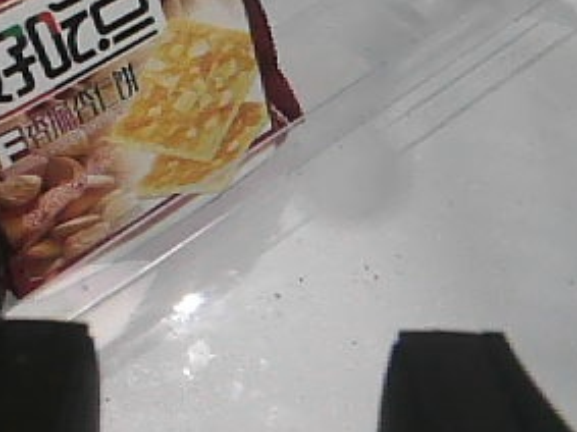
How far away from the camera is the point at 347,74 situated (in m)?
0.48

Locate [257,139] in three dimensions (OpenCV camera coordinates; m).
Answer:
(-0.013, -0.033, 0.423)

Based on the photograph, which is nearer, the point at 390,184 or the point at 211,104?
the point at 211,104

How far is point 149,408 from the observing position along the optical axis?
0.37 meters

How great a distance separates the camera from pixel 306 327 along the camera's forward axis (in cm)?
39.5

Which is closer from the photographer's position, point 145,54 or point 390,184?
point 145,54

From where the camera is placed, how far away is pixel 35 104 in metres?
0.34

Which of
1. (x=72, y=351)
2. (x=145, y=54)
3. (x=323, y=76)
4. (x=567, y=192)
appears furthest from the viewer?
(x=323, y=76)

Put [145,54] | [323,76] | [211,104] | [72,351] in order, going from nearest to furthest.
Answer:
1. [72,351]
2. [145,54]
3. [211,104]
4. [323,76]

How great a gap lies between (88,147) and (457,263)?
158 millimetres

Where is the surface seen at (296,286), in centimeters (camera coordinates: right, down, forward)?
(0.3, 2.8, 40.6)

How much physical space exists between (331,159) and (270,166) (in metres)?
0.03

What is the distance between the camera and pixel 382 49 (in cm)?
48.6

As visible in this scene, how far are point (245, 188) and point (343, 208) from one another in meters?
0.04

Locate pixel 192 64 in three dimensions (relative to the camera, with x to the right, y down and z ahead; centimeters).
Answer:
(-3.7, -5.8, 37.9)

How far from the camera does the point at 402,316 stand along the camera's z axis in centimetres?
39.9

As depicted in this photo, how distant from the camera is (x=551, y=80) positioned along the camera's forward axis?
1.558 feet

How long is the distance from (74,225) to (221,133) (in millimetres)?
72

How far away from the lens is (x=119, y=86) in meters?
0.36

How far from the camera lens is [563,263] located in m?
0.41

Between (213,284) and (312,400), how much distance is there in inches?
2.50

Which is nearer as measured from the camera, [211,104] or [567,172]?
[211,104]

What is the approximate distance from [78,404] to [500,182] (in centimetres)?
35.8
